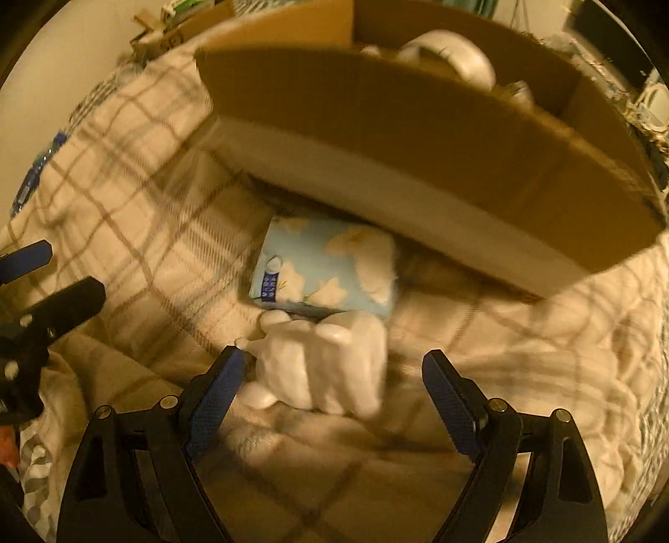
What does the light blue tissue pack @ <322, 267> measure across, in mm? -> 73 mm wide.
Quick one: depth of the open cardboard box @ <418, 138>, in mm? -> Maybe 72 mm.
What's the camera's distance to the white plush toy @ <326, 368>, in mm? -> The depth is 101 mm.
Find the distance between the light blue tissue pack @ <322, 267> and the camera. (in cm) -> It's roughly 12.9 cm from the lens.
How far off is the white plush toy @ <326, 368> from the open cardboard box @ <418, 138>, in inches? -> ~3.7 in
